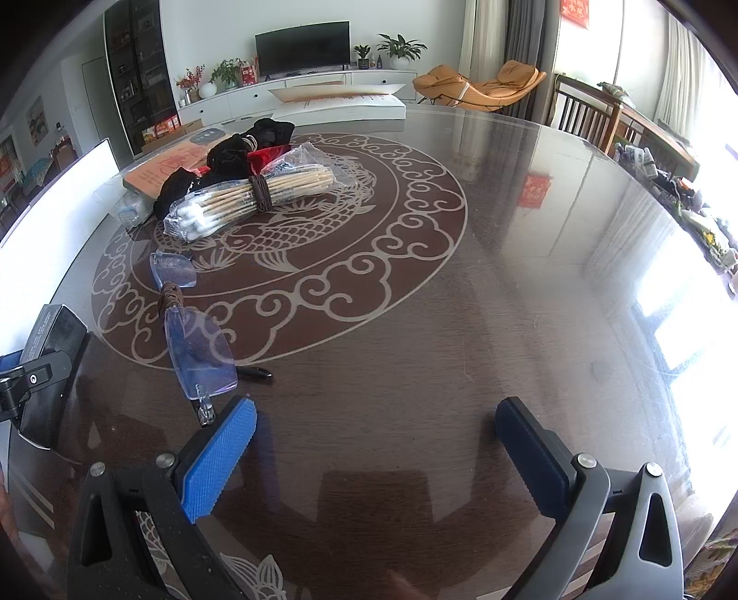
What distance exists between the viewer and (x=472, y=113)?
42.1cm

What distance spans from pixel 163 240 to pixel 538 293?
0.29 meters

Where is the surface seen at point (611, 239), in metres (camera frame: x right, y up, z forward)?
(0.229, 0.075, 0.195)

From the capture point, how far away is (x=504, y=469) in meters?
0.10

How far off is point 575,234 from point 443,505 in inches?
9.05

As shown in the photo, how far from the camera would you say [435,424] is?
0.363 feet

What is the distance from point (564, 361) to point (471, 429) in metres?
0.07

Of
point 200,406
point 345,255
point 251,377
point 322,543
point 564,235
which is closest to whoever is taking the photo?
point 322,543

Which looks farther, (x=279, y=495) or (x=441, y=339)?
(x=441, y=339)

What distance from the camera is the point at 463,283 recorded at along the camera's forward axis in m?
0.16

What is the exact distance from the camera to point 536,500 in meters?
0.07

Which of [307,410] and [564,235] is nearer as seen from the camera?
[307,410]

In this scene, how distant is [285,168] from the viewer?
189mm

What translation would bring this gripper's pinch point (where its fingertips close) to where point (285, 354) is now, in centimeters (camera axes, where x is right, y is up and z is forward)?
(-4.3, 1.9, 0.1)

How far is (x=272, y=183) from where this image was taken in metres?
0.18

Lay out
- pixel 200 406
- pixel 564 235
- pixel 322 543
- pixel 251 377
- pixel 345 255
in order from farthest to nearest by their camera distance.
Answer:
1. pixel 564 235
2. pixel 345 255
3. pixel 251 377
4. pixel 200 406
5. pixel 322 543

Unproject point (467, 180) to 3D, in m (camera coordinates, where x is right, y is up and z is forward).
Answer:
(0.087, 0.127, 0.233)

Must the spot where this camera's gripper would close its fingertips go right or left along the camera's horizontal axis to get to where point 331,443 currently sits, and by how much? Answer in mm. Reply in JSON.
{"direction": "left", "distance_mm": 18}

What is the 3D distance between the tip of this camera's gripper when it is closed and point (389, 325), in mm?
35

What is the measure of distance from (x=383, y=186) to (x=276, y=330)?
15.4cm

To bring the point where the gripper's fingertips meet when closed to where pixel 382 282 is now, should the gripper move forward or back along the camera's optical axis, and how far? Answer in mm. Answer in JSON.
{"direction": "forward", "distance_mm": 27}

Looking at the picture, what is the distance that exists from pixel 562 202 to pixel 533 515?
0.27 meters

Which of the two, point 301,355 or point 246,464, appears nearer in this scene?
point 246,464

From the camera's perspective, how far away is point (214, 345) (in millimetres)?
133

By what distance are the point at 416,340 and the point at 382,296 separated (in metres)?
0.03

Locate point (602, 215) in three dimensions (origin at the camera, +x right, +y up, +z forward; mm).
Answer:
(247, 109, 220)

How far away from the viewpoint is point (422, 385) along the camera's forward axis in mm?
122
